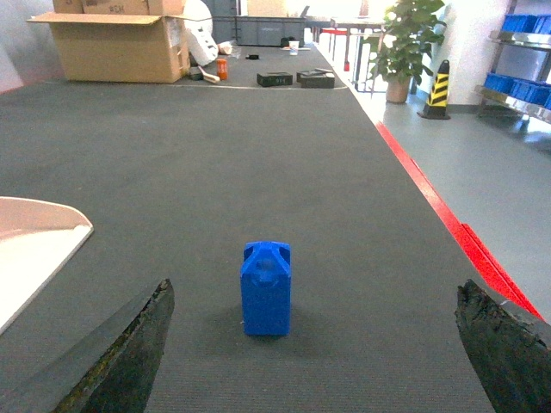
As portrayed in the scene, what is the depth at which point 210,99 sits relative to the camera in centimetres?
118.8

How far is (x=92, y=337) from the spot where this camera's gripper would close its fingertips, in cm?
5.7

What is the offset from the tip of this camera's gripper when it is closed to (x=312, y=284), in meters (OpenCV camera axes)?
(0.027, 0.059, 0.301)

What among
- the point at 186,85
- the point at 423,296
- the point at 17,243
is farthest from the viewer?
the point at 186,85

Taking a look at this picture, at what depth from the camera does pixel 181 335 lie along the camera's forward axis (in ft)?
1.100

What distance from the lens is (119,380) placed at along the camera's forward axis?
7.3cm

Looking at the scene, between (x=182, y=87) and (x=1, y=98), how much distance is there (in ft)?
1.967

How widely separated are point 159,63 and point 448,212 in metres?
1.261

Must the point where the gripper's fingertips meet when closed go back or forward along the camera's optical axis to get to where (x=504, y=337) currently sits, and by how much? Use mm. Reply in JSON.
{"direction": "back", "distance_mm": 22}

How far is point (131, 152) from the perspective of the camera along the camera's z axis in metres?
0.764

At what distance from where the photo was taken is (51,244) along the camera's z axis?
0.455 metres

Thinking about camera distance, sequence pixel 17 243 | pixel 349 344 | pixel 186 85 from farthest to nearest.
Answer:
pixel 186 85
pixel 17 243
pixel 349 344

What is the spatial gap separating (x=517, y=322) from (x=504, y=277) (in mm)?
406

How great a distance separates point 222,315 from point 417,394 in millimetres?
195

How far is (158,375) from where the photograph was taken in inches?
11.81

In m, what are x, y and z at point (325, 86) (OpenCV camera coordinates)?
(0.173, -0.509, 1.368)

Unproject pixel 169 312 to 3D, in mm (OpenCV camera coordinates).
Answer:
(-32, 28, 98)

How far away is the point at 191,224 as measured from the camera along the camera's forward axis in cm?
51.0

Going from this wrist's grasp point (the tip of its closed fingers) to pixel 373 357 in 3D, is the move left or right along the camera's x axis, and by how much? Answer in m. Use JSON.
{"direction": "right", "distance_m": 0.076}

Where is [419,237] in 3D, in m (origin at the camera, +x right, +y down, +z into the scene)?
(0.200, 0.033, 0.498)

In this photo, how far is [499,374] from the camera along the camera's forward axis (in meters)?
0.082

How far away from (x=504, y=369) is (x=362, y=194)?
547 mm

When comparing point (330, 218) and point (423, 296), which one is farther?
point (330, 218)

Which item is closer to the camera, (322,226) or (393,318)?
(393,318)

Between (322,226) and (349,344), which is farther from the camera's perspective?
(322,226)

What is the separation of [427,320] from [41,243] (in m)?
0.487

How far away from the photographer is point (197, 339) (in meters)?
0.332
